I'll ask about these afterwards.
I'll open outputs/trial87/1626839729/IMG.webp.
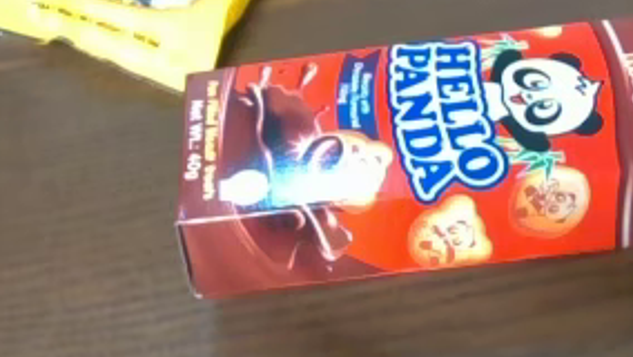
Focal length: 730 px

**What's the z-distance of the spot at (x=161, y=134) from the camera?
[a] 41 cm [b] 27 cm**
b

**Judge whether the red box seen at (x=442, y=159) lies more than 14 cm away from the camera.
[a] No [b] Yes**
b

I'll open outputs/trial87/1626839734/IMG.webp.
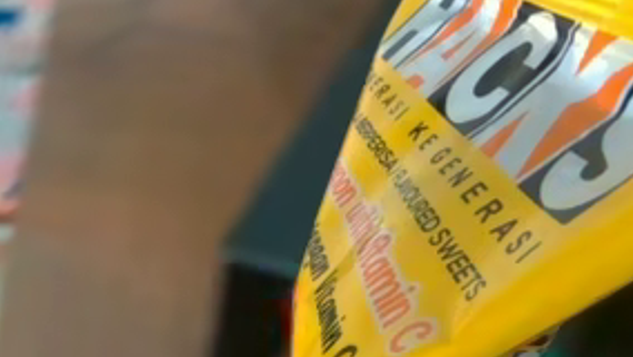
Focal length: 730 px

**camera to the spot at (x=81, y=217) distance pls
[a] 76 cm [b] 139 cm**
a

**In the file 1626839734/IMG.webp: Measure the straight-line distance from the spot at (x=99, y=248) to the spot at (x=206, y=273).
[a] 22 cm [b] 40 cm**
a

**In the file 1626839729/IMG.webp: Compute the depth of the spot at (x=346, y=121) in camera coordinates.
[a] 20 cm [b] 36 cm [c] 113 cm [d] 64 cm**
a

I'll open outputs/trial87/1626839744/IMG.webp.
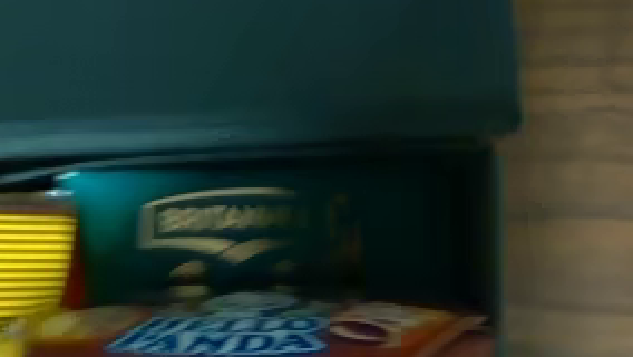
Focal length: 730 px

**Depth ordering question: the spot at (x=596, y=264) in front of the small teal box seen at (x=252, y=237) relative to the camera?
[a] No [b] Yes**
a

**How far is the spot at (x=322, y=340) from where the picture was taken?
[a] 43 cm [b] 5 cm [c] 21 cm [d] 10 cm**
d

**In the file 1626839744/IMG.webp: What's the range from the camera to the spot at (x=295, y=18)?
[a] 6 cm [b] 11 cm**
b

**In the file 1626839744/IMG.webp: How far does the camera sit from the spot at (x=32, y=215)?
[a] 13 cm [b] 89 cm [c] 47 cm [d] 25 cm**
a

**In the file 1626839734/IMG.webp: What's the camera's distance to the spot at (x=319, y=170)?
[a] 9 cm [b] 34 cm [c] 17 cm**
b

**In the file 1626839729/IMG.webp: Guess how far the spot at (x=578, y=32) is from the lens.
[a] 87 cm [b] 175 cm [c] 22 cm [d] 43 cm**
c

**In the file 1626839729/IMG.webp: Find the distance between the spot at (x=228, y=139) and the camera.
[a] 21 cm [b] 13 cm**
a

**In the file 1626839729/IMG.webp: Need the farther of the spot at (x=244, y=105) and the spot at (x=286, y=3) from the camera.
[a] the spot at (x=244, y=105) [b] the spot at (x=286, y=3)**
b

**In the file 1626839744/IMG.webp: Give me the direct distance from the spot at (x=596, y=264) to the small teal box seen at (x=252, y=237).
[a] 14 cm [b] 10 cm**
b

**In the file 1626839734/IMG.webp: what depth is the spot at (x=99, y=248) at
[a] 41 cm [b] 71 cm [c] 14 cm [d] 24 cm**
b

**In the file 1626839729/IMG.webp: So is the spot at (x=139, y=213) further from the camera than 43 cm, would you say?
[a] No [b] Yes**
a

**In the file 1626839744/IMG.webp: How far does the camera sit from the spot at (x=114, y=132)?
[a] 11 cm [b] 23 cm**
a

